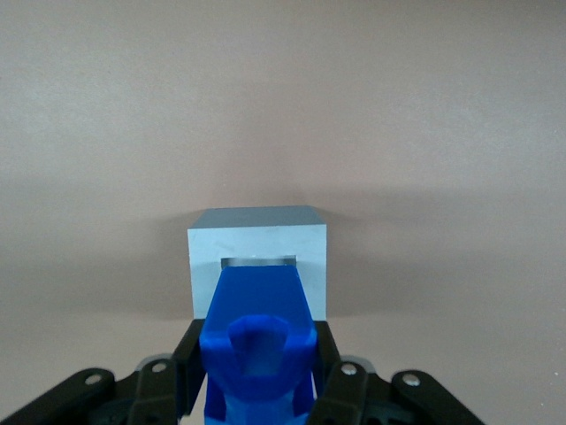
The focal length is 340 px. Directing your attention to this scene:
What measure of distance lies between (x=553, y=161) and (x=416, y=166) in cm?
13.4

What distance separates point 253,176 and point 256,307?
158 millimetres

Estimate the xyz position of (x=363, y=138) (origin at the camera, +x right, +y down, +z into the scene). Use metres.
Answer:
(0.066, -0.065, 0.295)

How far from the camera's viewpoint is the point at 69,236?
0.287 metres

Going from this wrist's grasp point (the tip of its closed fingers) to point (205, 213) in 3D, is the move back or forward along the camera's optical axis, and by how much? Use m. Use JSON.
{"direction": "forward", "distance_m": 0.119}

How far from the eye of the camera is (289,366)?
12.8 centimetres

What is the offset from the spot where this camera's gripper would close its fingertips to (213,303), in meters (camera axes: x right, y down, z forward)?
(-0.024, -0.012, 0.002)

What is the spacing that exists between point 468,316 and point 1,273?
42.9 centimetres

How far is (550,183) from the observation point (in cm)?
31.9

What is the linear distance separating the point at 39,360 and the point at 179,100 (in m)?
0.264

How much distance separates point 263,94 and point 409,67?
126 millimetres

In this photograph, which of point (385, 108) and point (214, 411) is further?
point (385, 108)

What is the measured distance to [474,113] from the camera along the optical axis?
0.985 ft

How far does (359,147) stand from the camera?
0.972 feet

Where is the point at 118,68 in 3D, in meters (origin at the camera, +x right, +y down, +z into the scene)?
(-0.133, -0.114, 0.268)

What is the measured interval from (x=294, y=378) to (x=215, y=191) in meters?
0.194

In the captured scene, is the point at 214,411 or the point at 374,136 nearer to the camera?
the point at 214,411

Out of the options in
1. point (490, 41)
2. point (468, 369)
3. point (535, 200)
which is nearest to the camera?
point (490, 41)

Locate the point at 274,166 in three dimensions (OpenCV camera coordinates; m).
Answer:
(-0.011, -0.040, 0.292)

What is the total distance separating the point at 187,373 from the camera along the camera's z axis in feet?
0.381

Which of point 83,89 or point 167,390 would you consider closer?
point 167,390

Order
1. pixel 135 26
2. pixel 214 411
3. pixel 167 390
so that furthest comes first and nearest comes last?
pixel 135 26, pixel 214 411, pixel 167 390

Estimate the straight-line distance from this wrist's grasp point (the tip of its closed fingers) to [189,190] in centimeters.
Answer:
16.9

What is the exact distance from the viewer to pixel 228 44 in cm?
27.2

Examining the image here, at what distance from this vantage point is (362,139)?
0.295 m

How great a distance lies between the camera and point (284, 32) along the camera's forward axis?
27.4 centimetres

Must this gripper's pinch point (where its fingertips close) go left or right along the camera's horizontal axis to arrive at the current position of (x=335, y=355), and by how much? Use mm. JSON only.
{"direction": "right", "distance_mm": 26}
